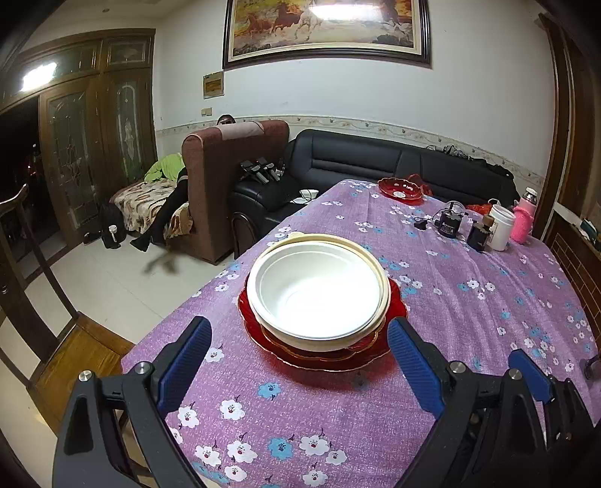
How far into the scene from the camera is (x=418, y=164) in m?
1.345

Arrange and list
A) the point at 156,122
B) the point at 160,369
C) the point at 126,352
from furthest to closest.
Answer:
the point at 156,122
the point at 126,352
the point at 160,369

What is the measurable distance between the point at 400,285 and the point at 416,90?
1.718 meters

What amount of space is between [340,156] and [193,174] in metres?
1.007

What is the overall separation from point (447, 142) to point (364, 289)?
177.9cm

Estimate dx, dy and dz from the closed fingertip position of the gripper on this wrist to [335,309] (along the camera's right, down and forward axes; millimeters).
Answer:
(40, 28, 123)

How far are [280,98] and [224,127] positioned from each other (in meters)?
0.840

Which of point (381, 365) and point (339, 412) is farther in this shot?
point (381, 365)

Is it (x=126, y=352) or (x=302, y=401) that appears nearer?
(x=302, y=401)

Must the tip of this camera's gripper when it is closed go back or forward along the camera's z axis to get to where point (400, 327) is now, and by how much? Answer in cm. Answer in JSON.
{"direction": "back", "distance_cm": 3.3}

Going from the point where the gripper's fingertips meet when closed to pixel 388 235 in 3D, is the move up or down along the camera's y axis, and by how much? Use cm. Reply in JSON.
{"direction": "up", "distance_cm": 7.6}

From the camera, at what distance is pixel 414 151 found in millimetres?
1375

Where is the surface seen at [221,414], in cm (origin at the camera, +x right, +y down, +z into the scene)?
(-7.6, 15.7, 17.4)

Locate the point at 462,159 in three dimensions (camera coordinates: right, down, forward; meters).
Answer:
(1.190, -0.687, 1.279)

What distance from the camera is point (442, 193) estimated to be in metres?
1.324

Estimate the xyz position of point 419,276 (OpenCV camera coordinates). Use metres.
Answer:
(0.218, 0.042, 0.380)

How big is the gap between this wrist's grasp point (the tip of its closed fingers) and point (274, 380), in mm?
136

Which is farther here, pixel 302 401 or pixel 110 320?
pixel 110 320

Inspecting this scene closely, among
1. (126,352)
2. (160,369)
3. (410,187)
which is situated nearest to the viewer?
(160,369)

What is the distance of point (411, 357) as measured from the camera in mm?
82

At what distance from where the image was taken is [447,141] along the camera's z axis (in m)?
1.349

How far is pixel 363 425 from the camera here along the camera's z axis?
0.573 ft

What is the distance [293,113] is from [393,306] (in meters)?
1.965

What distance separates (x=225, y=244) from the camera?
157.5cm

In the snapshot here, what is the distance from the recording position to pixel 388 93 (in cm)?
136.1

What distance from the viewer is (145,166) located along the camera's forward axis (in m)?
2.463

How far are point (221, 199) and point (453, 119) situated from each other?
1.797m
